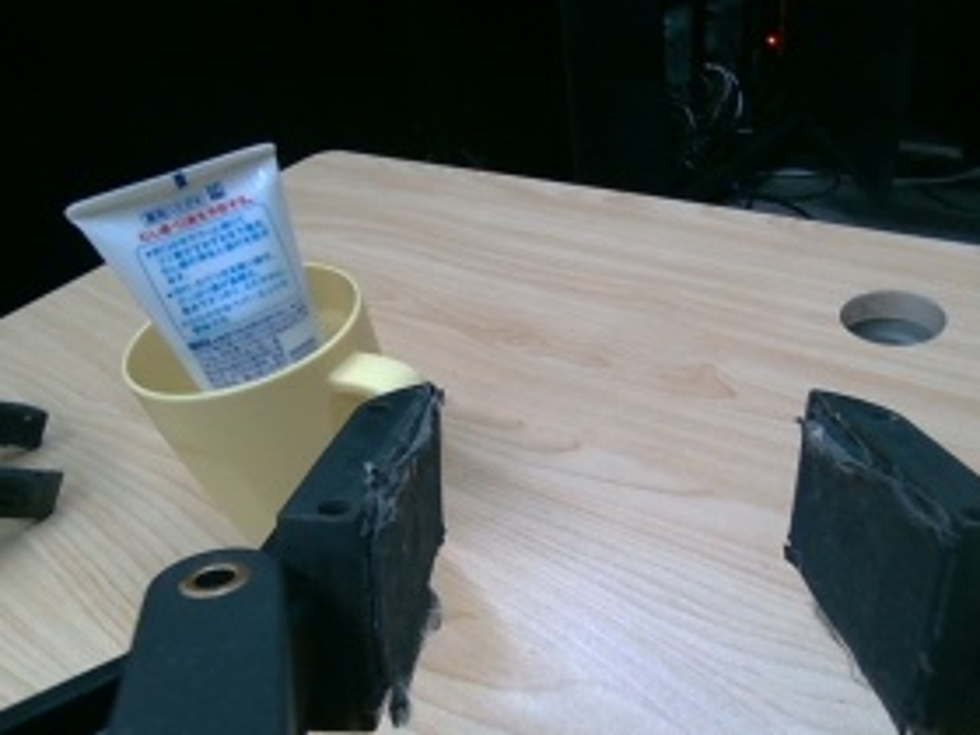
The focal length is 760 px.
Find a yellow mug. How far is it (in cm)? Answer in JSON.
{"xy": [246, 432], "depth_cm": 24.8}
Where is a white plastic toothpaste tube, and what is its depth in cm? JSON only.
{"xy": [187, 232], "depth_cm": 23.5}
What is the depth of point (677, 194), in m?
1.71
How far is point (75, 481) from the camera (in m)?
0.38
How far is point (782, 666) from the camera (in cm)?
24.8
